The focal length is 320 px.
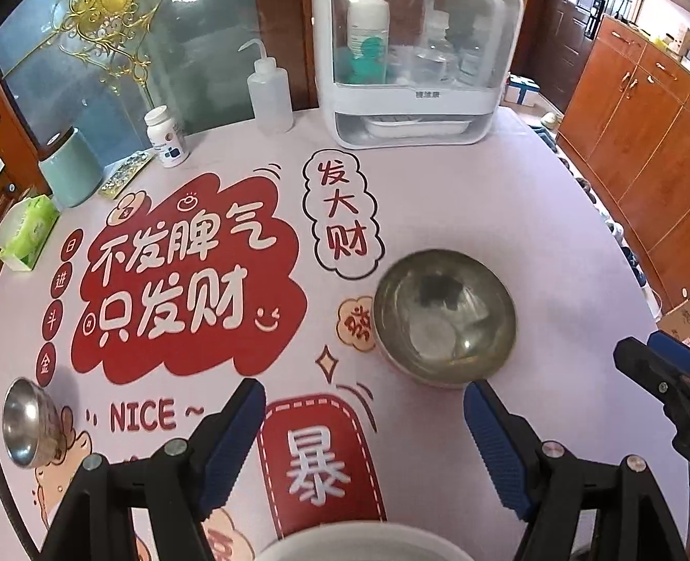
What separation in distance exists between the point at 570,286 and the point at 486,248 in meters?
0.120

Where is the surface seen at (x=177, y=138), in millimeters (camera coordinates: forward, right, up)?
(414, -264, 226)

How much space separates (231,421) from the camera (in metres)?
0.086

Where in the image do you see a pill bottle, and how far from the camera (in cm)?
(167, 137), 39.8 cm

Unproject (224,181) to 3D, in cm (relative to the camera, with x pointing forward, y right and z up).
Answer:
(41.4, -17.1, 14.1)

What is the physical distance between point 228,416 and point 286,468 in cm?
19.0

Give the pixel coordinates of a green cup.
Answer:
(71, 168)

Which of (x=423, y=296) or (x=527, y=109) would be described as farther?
(x=527, y=109)

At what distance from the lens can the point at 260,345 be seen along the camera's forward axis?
0.964ft

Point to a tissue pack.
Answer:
(27, 231)

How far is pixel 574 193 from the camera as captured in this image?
0.399 meters

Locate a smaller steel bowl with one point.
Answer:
[30, 422]

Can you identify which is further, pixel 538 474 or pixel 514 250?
pixel 514 250

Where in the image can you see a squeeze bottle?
(270, 91)

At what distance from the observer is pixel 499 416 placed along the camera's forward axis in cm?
8.3

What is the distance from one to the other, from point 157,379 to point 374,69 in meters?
0.439

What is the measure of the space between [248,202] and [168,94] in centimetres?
32.0

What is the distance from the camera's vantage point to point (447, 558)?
174 millimetres

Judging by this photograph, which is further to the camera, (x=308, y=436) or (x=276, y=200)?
(x=276, y=200)

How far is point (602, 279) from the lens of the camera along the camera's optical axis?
32.1cm

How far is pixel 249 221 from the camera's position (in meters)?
0.373

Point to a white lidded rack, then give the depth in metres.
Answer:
(413, 49), 0.324 metres

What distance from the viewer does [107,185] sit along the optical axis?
1.431 feet
